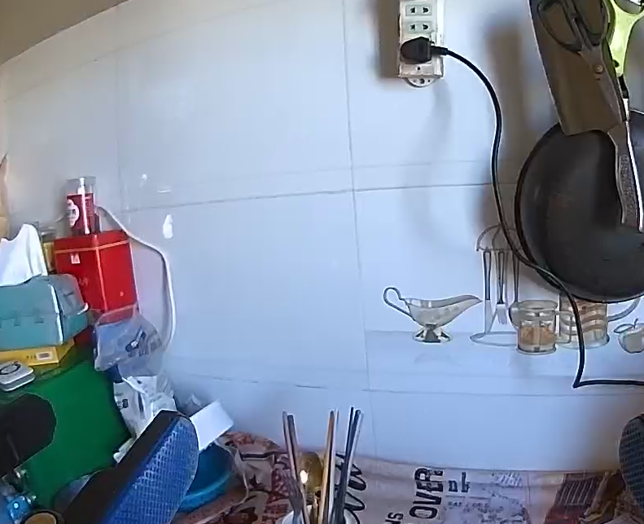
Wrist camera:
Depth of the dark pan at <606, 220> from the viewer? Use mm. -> About 500 mm.
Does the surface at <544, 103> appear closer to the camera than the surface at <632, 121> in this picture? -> Nope.
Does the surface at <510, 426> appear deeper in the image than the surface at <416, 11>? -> Yep.
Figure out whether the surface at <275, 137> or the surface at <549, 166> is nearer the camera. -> The surface at <549, 166>.
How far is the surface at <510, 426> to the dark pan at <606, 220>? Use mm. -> About 338 mm.
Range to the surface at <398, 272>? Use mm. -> About 689 mm.
